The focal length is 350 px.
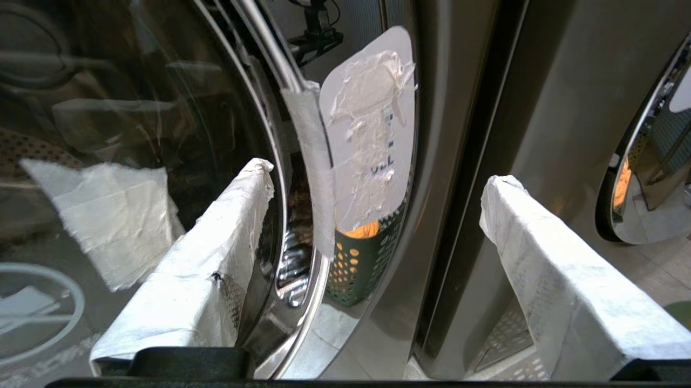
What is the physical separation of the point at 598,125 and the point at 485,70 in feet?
0.362

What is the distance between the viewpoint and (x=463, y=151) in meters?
0.245

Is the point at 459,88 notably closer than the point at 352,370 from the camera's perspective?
Yes

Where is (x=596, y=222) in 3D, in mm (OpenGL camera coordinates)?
(266, -28, -365)

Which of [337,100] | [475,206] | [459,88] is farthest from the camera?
[475,206]

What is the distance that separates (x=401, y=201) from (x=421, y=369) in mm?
392

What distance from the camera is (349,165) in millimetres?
163

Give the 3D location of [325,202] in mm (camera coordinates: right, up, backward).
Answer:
(-8, -3, -168)

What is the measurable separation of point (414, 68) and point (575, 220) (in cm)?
28.0

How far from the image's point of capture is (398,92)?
158mm

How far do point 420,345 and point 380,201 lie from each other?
13.16 inches

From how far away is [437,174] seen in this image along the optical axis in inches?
9.09

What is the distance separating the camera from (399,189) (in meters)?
0.202

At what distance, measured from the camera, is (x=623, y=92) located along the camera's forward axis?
0.739ft

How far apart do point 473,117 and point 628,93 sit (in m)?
0.107

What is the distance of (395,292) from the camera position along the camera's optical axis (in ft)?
1.018

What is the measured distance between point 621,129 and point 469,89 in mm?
146

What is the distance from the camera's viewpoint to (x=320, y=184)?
15.9cm

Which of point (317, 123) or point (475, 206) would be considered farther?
point (475, 206)

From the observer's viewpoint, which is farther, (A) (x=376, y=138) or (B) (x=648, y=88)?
(B) (x=648, y=88)

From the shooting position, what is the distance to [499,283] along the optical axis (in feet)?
1.240

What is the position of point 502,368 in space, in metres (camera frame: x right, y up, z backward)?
(0.278, -0.301, -0.605)

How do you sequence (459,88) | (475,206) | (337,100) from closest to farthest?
(337,100)
(459,88)
(475,206)
